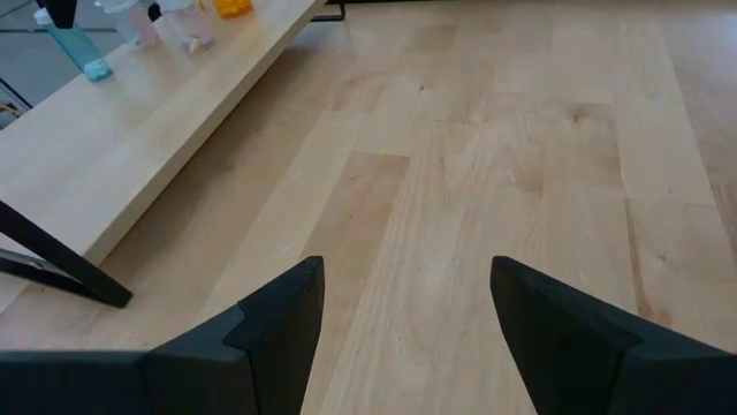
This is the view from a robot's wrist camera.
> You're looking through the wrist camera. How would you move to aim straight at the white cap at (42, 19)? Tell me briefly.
Jog 27.7 cm to the left and 10.0 cm up.
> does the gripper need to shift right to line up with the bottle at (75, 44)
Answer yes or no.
no
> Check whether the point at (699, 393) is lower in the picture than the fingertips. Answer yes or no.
Yes.
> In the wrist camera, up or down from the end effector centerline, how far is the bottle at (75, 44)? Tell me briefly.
Looks like 8.3 cm up.
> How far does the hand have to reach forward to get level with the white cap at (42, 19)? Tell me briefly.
23.6 cm.
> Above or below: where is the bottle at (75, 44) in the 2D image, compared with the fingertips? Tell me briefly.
The bottle at (75, 44) appears above the fingertips in the 2D image.
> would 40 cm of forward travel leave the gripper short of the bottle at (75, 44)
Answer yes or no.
no
